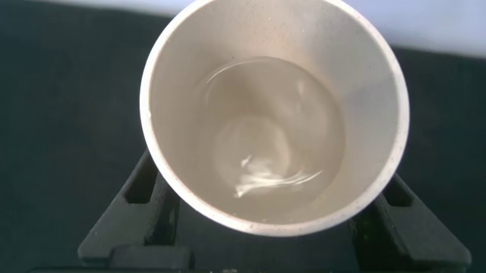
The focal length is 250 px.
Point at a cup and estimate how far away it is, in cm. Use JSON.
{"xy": [313, 33], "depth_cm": 10.0}
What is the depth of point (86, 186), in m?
0.185
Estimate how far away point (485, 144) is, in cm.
20.9
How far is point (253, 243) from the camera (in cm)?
17.8
